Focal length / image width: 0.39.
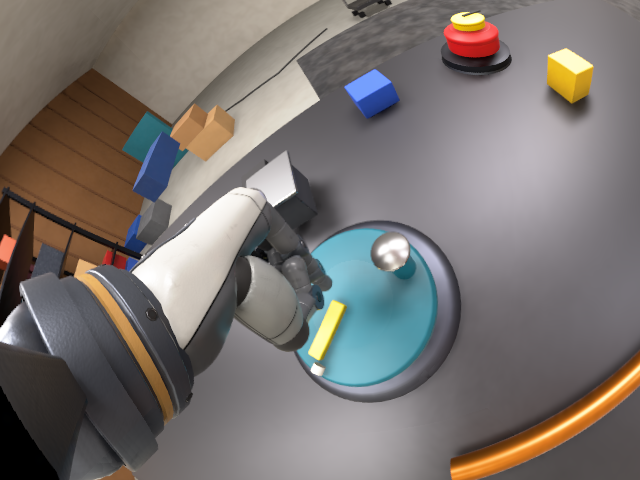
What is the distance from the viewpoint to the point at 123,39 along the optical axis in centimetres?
359.0

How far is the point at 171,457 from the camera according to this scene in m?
0.30

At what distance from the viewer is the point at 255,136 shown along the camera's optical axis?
7.884ft

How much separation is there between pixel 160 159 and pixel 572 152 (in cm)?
219.9

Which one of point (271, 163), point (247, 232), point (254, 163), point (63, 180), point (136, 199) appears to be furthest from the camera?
point (136, 199)

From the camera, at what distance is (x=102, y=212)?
348.2cm

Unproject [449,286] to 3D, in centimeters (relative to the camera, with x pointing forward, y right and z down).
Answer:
(19.1, 11.1, 4.0)

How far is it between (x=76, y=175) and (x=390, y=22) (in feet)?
18.58

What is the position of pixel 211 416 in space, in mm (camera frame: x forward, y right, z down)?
(290, -168, 273)

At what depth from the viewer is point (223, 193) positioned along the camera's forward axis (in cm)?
48.5

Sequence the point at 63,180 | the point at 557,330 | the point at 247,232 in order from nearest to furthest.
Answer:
the point at 247,232, the point at 557,330, the point at 63,180

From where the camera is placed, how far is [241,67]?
4422mm

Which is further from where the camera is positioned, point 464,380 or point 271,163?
point 271,163

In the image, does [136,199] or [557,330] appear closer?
[557,330]

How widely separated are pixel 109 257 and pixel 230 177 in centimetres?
285.4

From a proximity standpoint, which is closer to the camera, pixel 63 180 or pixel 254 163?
pixel 254 163

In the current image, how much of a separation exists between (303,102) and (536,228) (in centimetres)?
242.7

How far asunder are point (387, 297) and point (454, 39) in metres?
0.37

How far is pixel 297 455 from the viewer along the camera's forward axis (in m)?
0.21

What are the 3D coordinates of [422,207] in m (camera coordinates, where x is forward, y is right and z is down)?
(0.245, 0.108, -0.034)

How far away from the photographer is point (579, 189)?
0.485 feet

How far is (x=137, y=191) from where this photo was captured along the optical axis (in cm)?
152.5

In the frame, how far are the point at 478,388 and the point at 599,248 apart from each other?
174 mm
